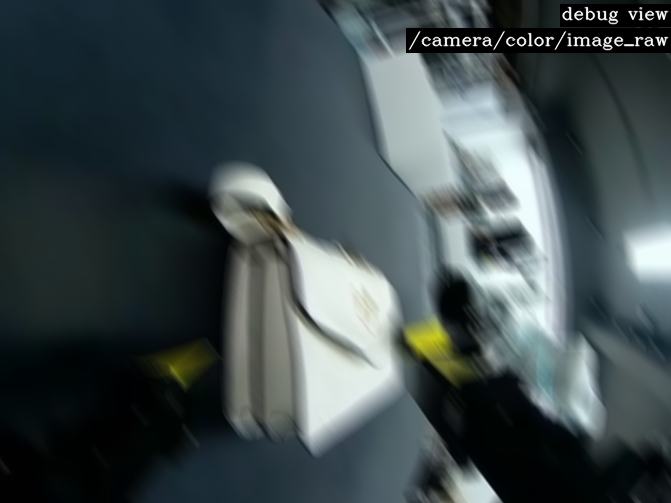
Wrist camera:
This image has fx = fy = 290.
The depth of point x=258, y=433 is 18.4 centimeters.
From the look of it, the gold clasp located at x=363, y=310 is 22.9 centimeters from the camera.
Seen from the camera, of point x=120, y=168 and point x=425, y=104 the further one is point x=425, y=104.
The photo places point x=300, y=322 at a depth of 15.9 centimeters.
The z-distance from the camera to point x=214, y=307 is 17.2 centimeters.
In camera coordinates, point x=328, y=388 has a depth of 17.1 centimeters.
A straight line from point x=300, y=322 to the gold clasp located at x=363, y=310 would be 8.3 centimeters long.
